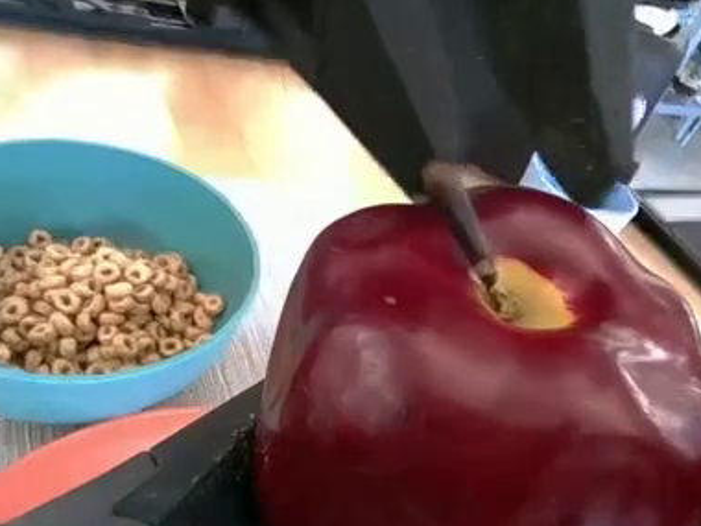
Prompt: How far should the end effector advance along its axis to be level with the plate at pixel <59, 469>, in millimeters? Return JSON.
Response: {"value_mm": 102}

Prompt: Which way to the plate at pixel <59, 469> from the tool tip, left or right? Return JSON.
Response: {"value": "left"}

